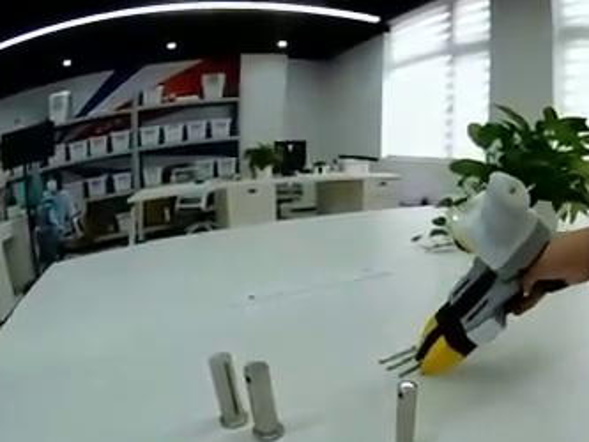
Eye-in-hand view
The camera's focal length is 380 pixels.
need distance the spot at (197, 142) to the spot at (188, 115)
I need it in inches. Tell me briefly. distance from the spot at (197, 142) to the spot at (188, 115) is roughly 16.9 inches
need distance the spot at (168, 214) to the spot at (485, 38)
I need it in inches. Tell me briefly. distance from the spot at (168, 214) to the spot at (485, 38) is roughly 163.8 inches
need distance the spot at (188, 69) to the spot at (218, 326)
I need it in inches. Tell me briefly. distance from the spot at (188, 69) to the spot at (218, 326) is roughly 222.6 inches
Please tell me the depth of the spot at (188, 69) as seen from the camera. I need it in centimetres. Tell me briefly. The distance between the lens and the spot at (188, 69) is 530.1 centimetres.
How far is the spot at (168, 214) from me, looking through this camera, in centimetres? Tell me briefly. Relative to the camera, the spot at (168, 214) sits at a depth of 478.2 centimetres.
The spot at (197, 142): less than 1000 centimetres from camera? Yes.
